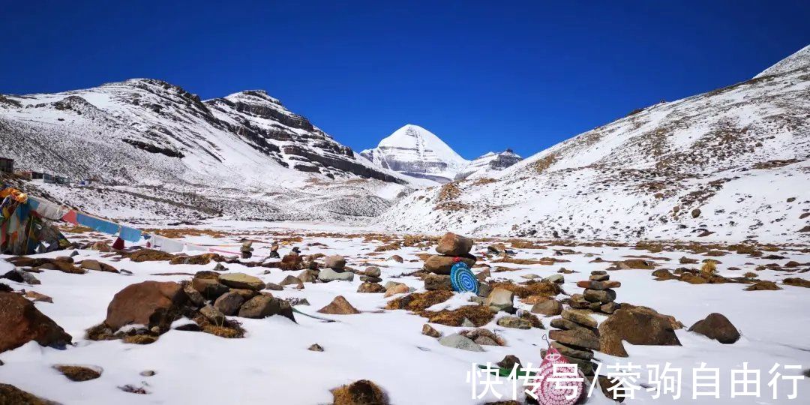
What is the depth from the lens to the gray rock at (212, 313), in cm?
489.1
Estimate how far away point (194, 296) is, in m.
5.145
